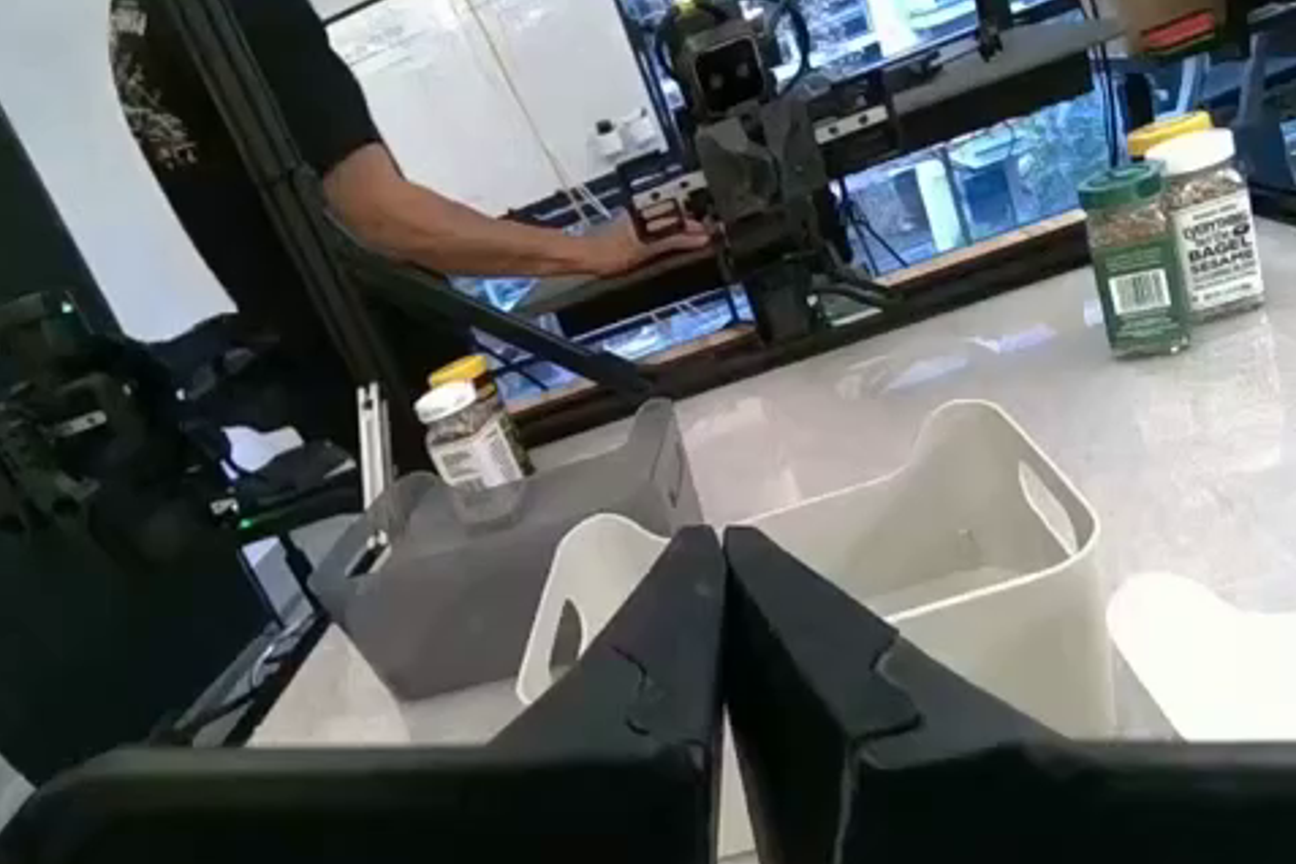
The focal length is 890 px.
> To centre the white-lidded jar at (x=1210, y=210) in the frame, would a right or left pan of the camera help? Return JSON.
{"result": "right"}
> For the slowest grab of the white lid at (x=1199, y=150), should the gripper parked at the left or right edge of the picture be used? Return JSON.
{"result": "left"}
